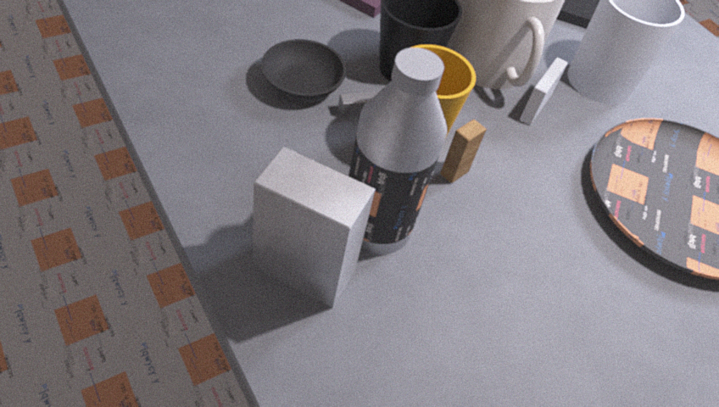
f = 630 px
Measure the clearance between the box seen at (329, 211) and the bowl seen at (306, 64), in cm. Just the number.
13.8

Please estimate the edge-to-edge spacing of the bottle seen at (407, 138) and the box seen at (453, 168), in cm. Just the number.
5.4

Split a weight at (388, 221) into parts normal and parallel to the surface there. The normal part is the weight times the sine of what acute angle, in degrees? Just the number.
0

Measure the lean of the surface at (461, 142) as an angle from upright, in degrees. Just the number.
0

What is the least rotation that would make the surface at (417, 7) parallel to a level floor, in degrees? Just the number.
81

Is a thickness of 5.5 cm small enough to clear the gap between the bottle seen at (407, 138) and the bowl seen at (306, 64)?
yes

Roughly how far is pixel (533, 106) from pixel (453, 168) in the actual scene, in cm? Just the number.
11.9

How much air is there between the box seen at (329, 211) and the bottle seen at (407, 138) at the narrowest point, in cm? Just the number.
2.0

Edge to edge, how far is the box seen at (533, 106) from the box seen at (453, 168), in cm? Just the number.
9.4

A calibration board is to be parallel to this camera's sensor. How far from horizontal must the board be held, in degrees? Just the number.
39

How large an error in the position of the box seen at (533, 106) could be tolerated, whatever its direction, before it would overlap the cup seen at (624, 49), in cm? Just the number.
3.1

